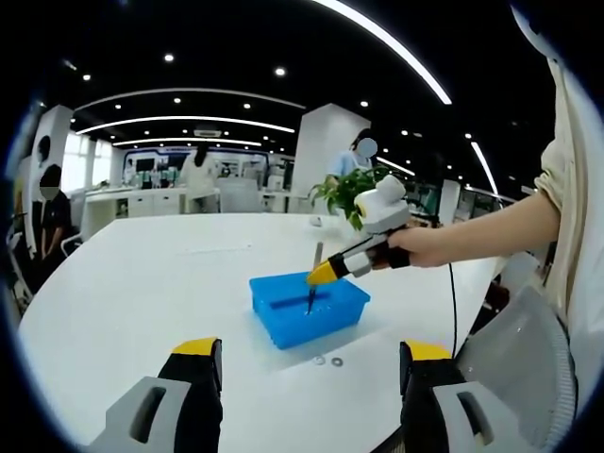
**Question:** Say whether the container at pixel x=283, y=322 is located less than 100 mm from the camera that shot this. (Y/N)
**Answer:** N

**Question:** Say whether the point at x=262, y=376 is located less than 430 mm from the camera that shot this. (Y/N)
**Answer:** Y

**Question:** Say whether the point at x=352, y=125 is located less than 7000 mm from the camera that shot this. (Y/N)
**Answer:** Y

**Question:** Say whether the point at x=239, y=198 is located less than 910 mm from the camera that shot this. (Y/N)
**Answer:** N

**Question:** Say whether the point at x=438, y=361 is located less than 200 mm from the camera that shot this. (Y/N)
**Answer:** Y

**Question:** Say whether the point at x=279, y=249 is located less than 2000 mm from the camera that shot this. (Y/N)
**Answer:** Y

